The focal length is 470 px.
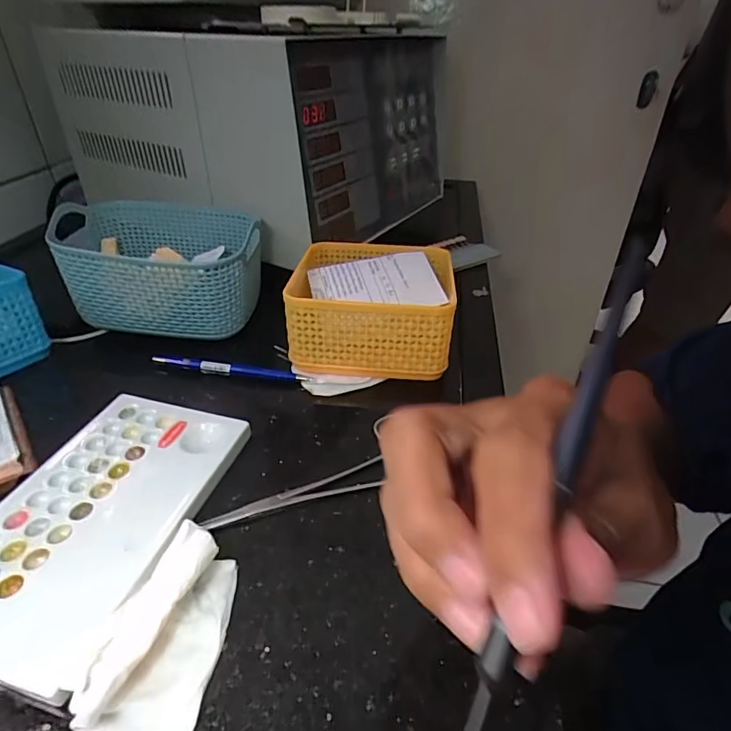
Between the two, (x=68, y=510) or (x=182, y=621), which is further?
(x=68, y=510)

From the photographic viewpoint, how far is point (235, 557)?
22.7 centimetres

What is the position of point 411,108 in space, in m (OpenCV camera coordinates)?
(0.056, -0.317, 0.579)

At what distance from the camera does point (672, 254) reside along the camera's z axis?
1105mm

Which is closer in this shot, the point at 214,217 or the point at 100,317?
the point at 100,317

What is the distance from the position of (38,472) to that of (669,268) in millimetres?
1281

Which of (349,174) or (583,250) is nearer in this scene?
(349,174)

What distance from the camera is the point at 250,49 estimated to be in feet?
1.266

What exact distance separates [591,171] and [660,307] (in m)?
0.414

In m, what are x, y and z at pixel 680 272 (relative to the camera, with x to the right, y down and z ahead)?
(0.751, -0.222, 1.120)

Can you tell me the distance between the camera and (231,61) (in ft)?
1.338

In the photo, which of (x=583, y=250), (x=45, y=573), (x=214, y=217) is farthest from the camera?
(x=583, y=250)

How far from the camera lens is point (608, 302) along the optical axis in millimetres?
1211

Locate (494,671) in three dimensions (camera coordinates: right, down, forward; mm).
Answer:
(28, 66, 101)

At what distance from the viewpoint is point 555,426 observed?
5.00 inches

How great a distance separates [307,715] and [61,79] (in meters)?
0.644

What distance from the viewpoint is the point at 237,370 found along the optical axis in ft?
1.241

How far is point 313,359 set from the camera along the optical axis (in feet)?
1.208

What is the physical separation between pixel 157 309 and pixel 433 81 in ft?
1.524

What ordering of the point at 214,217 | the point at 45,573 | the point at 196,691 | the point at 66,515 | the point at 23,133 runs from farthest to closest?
1. the point at 23,133
2. the point at 214,217
3. the point at 66,515
4. the point at 45,573
5. the point at 196,691

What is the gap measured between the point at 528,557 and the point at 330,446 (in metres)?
0.198

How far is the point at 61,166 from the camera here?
2.228ft

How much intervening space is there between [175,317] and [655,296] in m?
1.158
